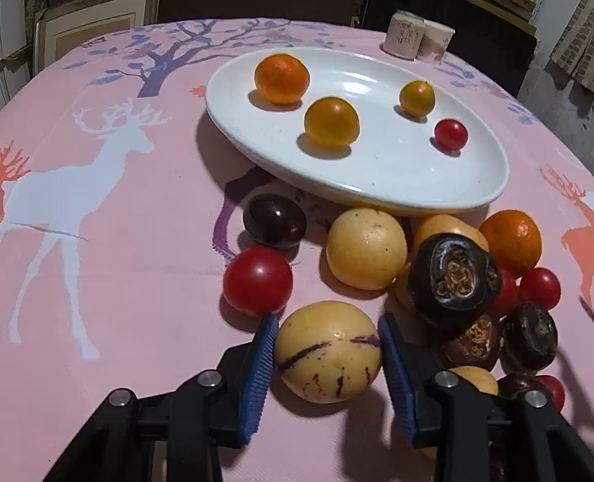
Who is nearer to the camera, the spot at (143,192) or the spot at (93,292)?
spot at (93,292)
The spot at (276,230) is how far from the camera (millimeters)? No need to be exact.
145
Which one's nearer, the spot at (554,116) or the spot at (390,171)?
spot at (390,171)
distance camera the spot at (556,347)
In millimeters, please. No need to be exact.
121
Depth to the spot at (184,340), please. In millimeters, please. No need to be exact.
126
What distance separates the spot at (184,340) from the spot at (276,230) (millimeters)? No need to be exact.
67
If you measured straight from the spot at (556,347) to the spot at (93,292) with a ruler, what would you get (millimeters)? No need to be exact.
254
